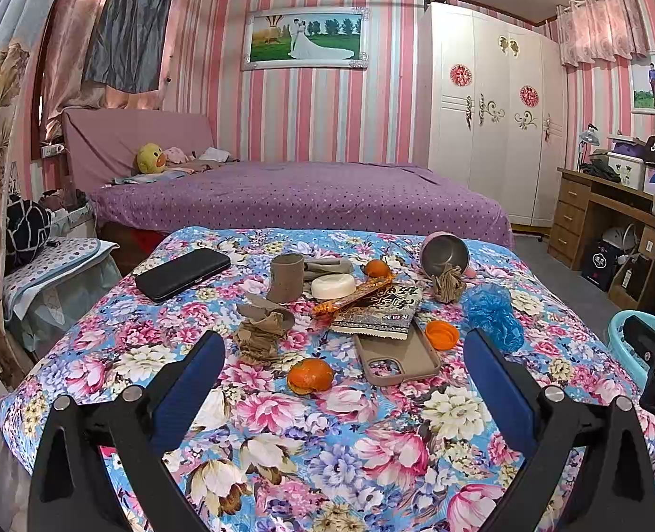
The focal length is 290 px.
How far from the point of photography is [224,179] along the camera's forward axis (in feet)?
4.74

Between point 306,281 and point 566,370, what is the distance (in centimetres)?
37.3

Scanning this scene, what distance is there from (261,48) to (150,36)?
1.43m

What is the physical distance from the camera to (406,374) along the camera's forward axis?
0.821 feet

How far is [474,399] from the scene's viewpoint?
8.79 inches

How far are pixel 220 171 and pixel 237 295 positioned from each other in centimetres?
183.2

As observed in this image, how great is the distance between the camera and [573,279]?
1.51m

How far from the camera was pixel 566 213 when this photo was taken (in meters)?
1.71

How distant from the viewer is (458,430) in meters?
0.19

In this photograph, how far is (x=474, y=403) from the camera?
0.716ft

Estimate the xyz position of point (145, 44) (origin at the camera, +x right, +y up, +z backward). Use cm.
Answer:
(-132.3, 152.7, -130.0)

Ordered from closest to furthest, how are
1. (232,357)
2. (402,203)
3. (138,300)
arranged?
(232,357), (138,300), (402,203)

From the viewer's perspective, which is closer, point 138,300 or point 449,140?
point 138,300

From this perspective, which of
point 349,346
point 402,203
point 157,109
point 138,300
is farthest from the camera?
point 157,109

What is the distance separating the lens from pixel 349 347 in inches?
11.91

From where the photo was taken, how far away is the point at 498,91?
1.96 meters

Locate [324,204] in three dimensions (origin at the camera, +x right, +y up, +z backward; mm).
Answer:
(-12, 235, -1112)

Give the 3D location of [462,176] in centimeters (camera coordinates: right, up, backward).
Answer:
(119.5, 78.6, -231.1)

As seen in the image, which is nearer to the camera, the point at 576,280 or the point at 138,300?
the point at 138,300

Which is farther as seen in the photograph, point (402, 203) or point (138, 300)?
point (402, 203)

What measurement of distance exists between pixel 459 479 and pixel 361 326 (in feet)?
0.62

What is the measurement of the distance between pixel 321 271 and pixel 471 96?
2.52 m

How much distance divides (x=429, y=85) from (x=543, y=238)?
5.995 feet
